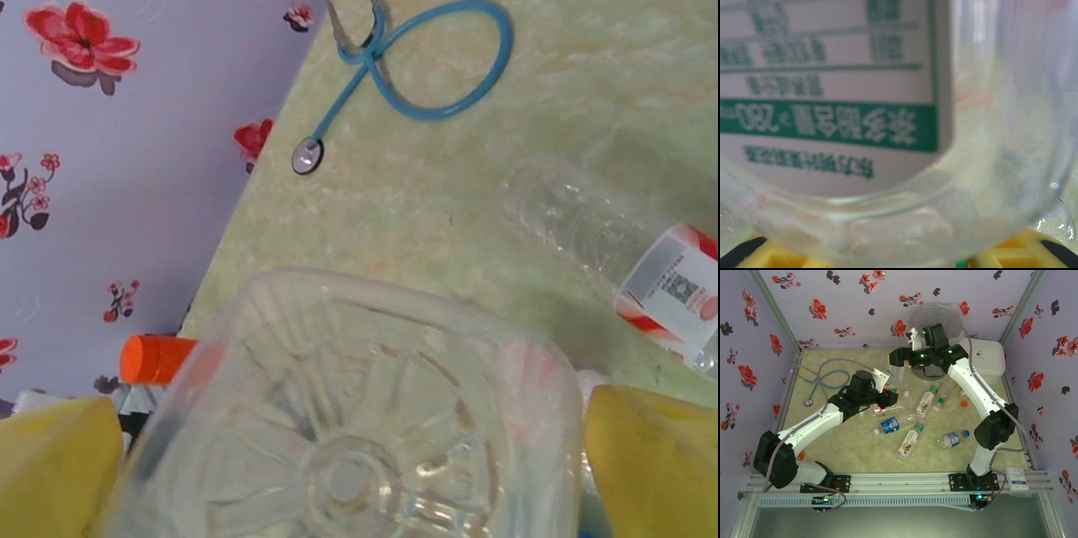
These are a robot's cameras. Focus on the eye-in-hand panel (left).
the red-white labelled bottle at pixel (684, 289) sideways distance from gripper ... Right by 17 cm.
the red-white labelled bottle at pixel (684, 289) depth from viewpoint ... 27 cm.
